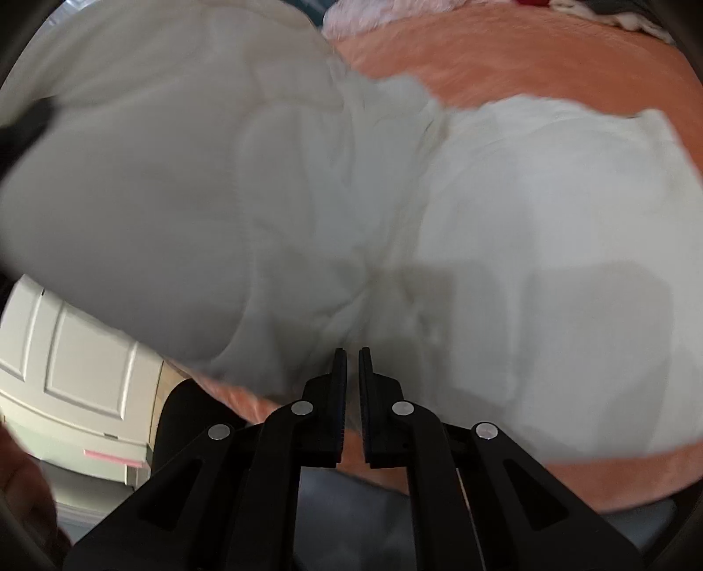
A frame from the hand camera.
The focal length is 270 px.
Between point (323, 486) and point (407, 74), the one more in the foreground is point (323, 486).
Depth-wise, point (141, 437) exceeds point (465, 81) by 0.799 meters.
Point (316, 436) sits 0.065 meters from the camera.
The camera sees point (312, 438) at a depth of 0.064 meters.
